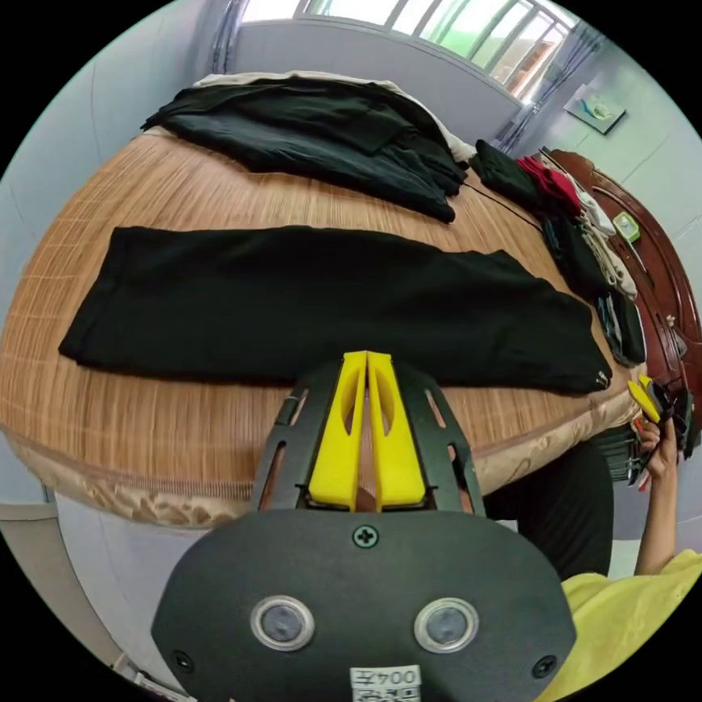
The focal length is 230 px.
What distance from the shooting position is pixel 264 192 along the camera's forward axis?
1.381ft

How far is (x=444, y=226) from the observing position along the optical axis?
540 millimetres

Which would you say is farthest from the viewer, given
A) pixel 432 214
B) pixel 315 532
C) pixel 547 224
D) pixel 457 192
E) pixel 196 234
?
pixel 547 224

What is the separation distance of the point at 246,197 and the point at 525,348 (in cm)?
68.5

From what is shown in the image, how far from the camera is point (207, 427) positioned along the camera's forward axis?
234 mm

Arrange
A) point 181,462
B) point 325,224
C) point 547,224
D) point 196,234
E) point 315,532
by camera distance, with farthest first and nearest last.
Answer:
point 547,224
point 325,224
point 196,234
point 181,462
point 315,532

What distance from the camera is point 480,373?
0.339 metres

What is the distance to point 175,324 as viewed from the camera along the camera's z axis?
0.251 meters

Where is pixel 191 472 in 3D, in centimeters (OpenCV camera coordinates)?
(-19.1, 14.0, 20.6)

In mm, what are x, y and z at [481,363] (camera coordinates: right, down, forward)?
(217, 19, 341)

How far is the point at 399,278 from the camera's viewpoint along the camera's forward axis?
0.358 metres

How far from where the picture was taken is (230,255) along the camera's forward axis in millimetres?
300

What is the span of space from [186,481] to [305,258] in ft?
1.110

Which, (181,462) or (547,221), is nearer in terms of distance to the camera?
(181,462)

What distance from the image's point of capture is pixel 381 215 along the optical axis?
1.574 feet

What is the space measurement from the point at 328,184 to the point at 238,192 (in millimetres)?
217

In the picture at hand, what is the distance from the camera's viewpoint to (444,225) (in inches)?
21.39

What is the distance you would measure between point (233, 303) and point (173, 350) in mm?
100

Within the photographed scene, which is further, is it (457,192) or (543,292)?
(457,192)

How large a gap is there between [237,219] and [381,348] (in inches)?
14.67

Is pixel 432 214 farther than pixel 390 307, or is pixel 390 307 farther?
pixel 432 214

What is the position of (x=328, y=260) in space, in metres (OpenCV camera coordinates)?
(-0.036, -0.138, 0.332)

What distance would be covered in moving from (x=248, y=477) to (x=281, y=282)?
0.258 m
